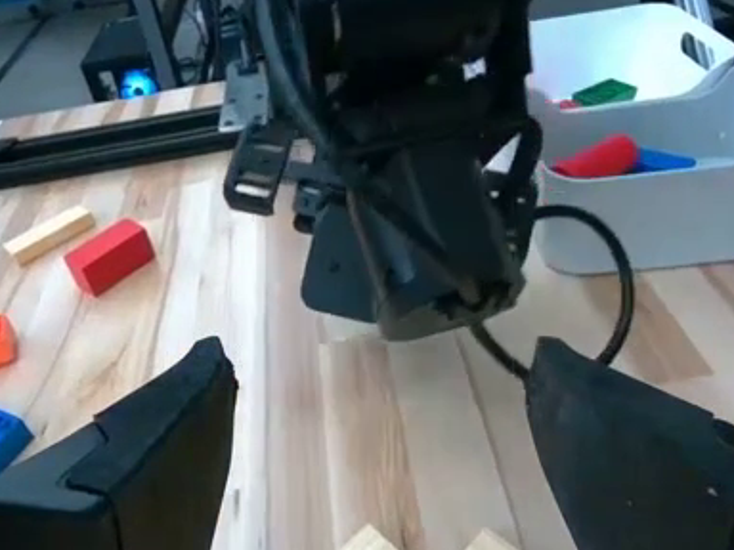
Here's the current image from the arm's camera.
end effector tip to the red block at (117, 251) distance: 416 mm
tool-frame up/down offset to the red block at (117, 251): 100 mm down
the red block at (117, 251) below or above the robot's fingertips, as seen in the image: above
